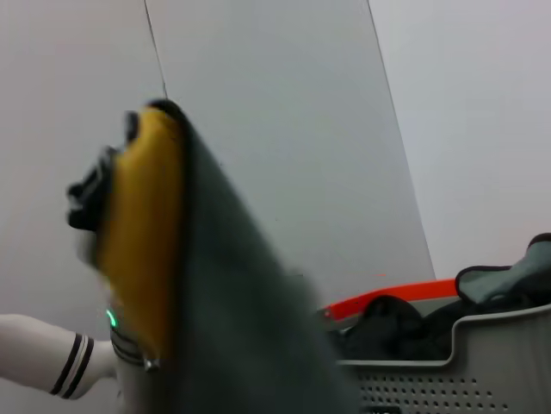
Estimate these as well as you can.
Operator: Tell me the distance from the viewpoint to the point at [424, 235].
Robot: about 36.2 inches
Operator: the storage box @ [465, 363] or the point at [373, 131] nearer to camera
Robot: the storage box @ [465, 363]
Operator: Which lies at a shorter distance from the camera: the point at [328, 87] or the point at [514, 160]?
Robot: the point at [514, 160]
Operator: Tell me the distance between the camera and the point at [520, 153].
Robot: about 29.7 inches
